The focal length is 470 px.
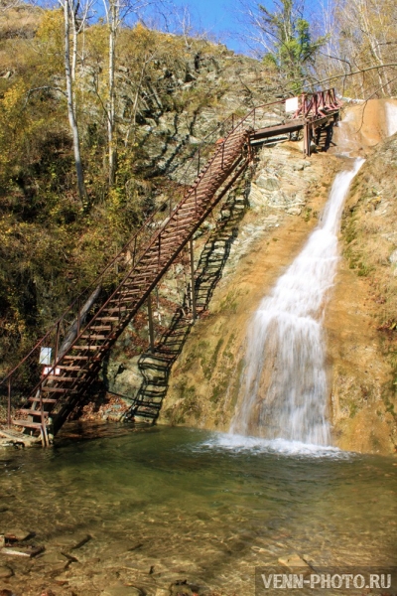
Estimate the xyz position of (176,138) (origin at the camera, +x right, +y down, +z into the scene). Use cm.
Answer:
(-116, -828, 2455)

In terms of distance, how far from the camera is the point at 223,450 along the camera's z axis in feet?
34.0

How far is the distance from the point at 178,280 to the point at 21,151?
359 inches

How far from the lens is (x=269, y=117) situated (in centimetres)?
2433

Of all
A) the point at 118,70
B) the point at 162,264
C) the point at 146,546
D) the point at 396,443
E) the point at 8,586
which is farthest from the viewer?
the point at 118,70

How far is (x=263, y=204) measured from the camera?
19.2 metres

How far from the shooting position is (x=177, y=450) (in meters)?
10.6

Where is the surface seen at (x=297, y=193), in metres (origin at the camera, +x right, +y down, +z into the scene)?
(3.98, -4.22, 19.05)

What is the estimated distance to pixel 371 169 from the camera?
57.3 ft

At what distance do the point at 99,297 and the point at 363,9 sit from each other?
125 feet

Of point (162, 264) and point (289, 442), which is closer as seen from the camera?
point (289, 442)

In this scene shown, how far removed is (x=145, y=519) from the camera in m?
6.80

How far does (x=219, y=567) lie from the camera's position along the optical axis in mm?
5473

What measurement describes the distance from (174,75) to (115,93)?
6001 millimetres

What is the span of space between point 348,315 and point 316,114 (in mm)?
12742

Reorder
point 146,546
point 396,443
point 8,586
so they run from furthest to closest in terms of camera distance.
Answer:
point 396,443 → point 146,546 → point 8,586

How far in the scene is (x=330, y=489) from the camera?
25.8 feet

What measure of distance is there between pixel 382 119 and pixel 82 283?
17.1m

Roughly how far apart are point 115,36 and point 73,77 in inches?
106

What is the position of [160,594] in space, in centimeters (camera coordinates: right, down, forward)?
(-40, 310, 494)

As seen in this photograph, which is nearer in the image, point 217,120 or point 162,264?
point 162,264

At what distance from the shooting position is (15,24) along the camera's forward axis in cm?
3597

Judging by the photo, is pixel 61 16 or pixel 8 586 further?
pixel 61 16
